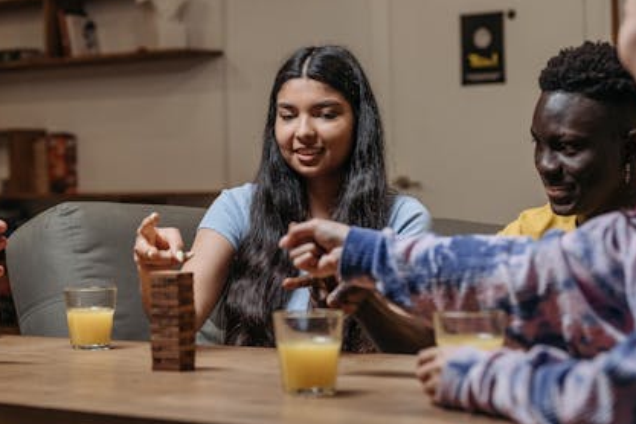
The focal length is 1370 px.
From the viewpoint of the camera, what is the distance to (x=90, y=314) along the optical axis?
7.75ft

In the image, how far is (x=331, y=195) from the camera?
2858 millimetres

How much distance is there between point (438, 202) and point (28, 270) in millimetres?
3662

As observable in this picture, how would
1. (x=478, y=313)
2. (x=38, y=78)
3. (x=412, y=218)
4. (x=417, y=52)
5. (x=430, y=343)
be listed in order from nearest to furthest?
(x=478, y=313) < (x=430, y=343) < (x=412, y=218) < (x=417, y=52) < (x=38, y=78)

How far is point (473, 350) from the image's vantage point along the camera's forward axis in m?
1.59

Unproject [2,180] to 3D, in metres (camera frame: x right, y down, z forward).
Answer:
(-1.75, -0.17, 7.51)

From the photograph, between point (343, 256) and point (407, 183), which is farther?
point (407, 183)

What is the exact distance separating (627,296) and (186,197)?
5560 mm

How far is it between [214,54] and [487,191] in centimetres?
165

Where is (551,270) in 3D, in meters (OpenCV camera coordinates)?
(0.29, 0.07, 1.72)

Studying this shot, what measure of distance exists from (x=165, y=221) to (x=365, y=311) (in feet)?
3.37

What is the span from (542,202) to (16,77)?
325 cm

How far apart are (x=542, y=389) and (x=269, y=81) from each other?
5.56 meters

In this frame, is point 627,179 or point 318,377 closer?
point 318,377

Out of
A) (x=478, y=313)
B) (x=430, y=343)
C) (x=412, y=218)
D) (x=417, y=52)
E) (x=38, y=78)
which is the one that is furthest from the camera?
(x=38, y=78)

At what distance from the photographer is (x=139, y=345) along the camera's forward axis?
2.46 metres

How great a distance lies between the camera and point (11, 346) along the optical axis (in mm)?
2417

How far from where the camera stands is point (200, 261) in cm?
274

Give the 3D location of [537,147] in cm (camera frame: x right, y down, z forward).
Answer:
(46, -14, 292)

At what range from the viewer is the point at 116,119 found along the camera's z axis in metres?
7.40

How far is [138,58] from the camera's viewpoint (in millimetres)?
7037

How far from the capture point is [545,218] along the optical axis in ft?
9.94

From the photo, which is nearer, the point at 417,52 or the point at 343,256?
the point at 343,256
